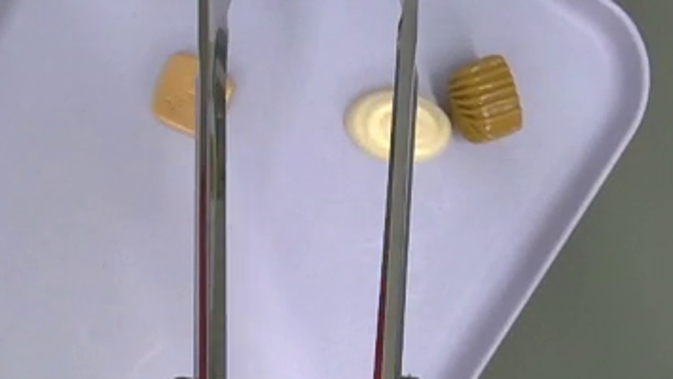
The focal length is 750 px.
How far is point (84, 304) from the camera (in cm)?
28.2
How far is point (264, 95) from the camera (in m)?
0.274
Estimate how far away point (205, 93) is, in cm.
26.9
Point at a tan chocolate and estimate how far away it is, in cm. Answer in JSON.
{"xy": [486, 103], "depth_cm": 25.8}
